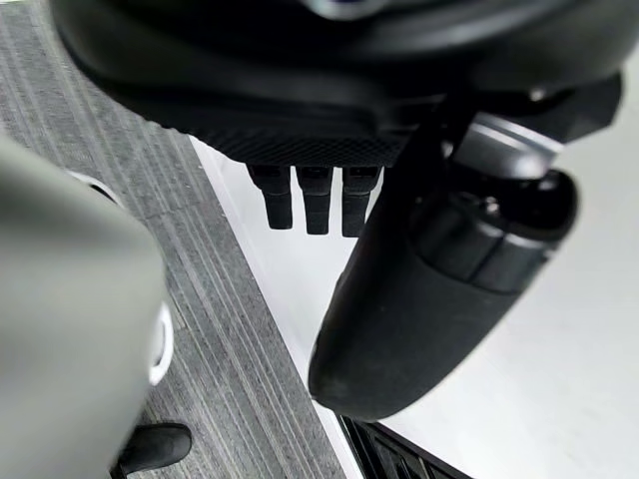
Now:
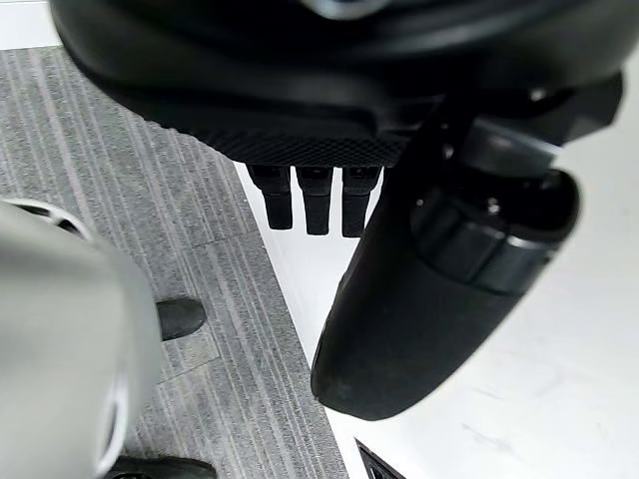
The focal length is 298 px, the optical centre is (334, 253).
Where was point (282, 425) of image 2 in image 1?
[255, 387]
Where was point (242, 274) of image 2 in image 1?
[202, 244]
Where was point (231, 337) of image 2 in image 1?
[196, 308]
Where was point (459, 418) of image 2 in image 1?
hidden
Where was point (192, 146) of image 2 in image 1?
hidden
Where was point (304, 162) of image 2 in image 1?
on the gripper
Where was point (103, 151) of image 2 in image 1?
[39, 118]
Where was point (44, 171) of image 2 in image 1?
out of view
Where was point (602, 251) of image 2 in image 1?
hidden
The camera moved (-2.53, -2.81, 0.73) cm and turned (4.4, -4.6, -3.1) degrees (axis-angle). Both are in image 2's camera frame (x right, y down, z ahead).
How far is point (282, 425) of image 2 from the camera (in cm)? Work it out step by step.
In image 1: (255, 387)
Lens distortion: small
With the camera's turn undone = (255, 387) rotated by (-4.4, 4.6, 3.1) degrees = (270, 409)
Disparity in y = 409 - 425 = -16 px
Pixels from centre = 409 - 253 = 156 px
Depth = (focal length * move down - pixels from centre * move ahead) / disparity = (298 * (-2.81) - 156 * 0.73) / (-16) = (-837.38 - 113.88) / (-16) = -951.26 / (-16) = 59.5 cm
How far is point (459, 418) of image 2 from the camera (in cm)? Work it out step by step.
In image 1: hidden, so can't triangulate
Depth by eye ~ 23.6 cm
